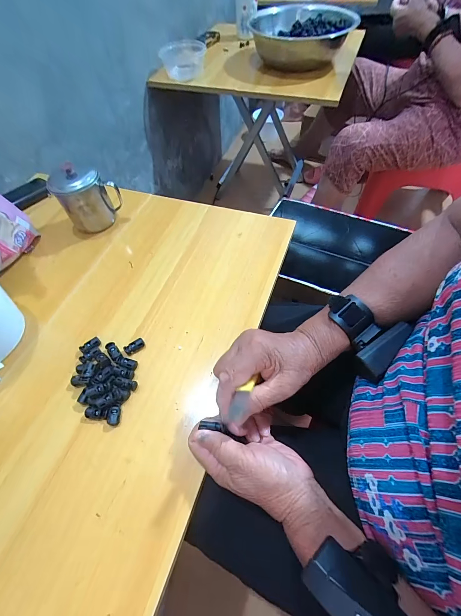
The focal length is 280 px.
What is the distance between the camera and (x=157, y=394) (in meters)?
0.346

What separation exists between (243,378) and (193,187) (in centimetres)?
119.9

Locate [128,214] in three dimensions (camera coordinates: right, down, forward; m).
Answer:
(-0.194, -0.176, 0.545)

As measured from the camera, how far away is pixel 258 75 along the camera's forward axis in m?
0.872

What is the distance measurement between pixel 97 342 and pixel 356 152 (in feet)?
2.726

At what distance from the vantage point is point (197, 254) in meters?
0.472

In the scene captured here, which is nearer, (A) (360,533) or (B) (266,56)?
(A) (360,533)

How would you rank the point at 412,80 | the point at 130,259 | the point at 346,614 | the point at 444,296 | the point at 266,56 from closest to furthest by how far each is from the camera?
the point at 346,614 < the point at 444,296 < the point at 130,259 < the point at 266,56 < the point at 412,80

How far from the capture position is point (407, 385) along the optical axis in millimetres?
233

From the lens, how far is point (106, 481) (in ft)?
0.961

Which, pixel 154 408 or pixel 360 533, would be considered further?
pixel 154 408

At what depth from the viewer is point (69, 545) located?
26.3cm

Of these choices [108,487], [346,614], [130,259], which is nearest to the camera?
[346,614]

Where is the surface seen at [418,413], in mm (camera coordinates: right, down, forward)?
(148, 84, 212)

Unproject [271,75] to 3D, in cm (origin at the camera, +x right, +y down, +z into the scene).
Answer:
(12.4, -69.3, 87.9)

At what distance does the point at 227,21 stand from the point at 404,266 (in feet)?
4.352

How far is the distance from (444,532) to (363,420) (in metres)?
0.101

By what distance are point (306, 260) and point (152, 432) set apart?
0.826m

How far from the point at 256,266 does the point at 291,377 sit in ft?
0.767

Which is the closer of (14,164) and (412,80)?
(14,164)

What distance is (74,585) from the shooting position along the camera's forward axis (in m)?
0.245

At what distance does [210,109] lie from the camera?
115.5cm

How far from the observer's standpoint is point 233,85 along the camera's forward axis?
0.844 meters
